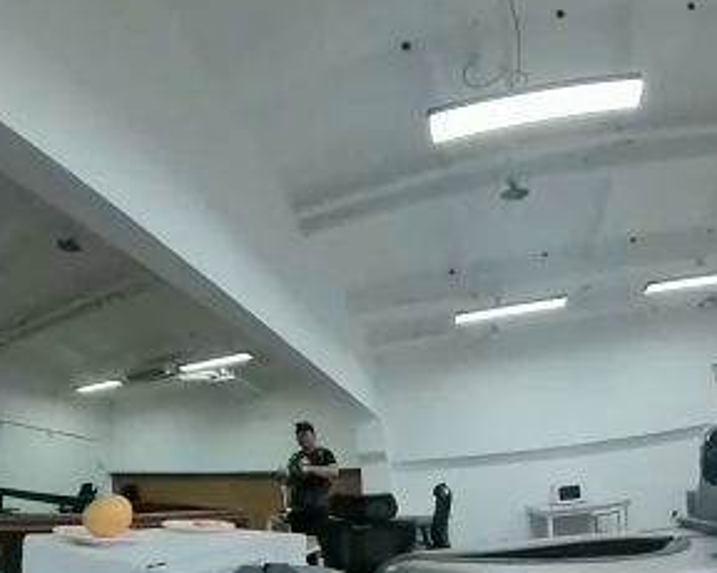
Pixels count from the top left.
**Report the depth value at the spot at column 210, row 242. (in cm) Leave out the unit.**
197.7

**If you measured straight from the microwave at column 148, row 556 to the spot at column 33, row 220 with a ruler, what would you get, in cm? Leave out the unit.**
343.2

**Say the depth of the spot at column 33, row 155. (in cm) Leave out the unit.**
100.4

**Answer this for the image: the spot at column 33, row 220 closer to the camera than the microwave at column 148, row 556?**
No.

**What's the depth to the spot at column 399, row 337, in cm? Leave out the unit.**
534.3

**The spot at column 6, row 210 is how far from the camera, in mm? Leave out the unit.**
2312

